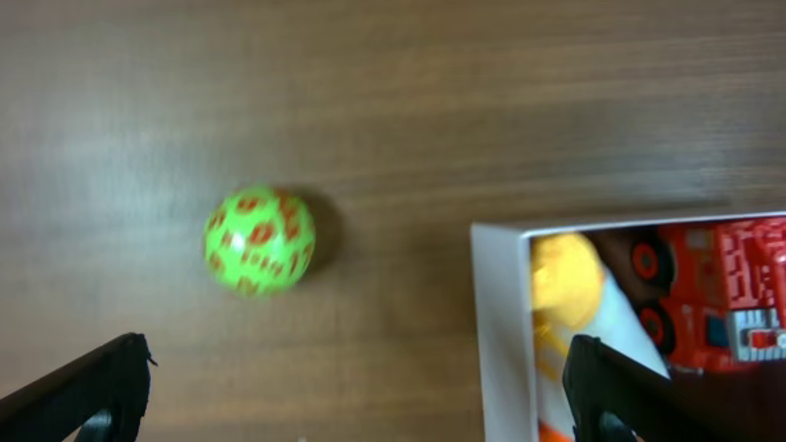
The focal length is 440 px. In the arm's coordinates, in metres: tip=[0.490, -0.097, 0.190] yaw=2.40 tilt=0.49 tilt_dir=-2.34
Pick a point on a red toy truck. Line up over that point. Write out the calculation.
Red toy truck: pixel (715, 262)
Where the gripper would land: (354, 261)
Gap right in the image ~ 0.194 m
Gap up in the image ~ 0.007 m
Image right, in the arm's axes = (cos(yaw), sin(yaw)) = (cos(2.40), sin(2.40)) = (-0.737, 0.675)
Image up, in the arm's axes = (-sin(yaw), cos(yaw)) = (-0.675, -0.737)
Move = gap right * image right + gap up * image up = 0.194 * (-0.737, 0.675) + 0.007 * (-0.675, -0.737) = (-0.148, 0.126) m
Target = tip + move = (0.490, -0.097) + (-0.148, 0.126) = (0.342, 0.029) m
Distance to move = sqrt((-0.148)**2 + 0.126**2) = 0.194 m
Lined up before the move (within 0.02 m)? 0.194 >= 0.02, so no
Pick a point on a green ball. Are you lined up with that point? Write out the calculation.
Green ball: pixel (259, 227)
Where the gripper would land: (354, 261)
Gap right in the image ~ -0.051 m
Gap up in the image ~ 0.025 m
Image right, in the arm's axes = (cos(yaw), sin(yaw)) = (cos(2.40), sin(2.40)) = (-0.737, 0.675)
Image up, in the arm's axes = (-sin(yaw), cos(yaw)) = (-0.675, -0.737)
Move = gap right * image right + gap up * image up = -0.051 * (-0.737, 0.675) + 0.025 * (-0.675, -0.737) = (0.021, -0.053) m
Target = tip + move = (0.490, -0.097) + (0.021, -0.053) = (0.511, -0.150) m
Distance to move = sqrt(0.021**2 + (-0.053)**2) = 0.057 m
Lined up (within 0.02 m)? 0.057 >= 0.02, so no
